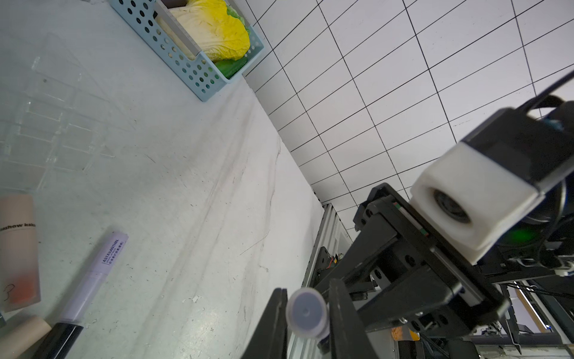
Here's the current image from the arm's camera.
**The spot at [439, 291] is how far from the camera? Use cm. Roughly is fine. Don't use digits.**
twelve centimetres

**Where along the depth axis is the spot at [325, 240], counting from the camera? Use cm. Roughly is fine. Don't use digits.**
sixty-three centimetres

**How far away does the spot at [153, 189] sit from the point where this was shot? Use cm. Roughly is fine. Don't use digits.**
twenty-nine centimetres

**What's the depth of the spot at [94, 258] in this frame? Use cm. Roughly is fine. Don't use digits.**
twenty-two centimetres

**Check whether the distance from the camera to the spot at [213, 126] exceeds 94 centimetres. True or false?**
false

